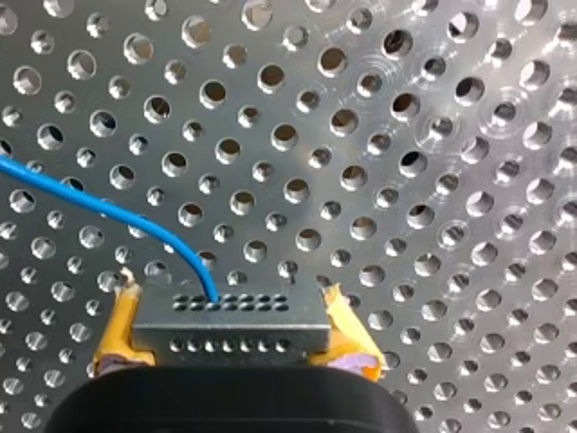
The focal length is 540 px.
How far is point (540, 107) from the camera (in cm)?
17.7
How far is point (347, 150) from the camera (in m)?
0.187
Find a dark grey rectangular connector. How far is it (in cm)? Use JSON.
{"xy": [265, 327], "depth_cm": 11.2}
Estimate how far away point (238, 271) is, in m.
0.212
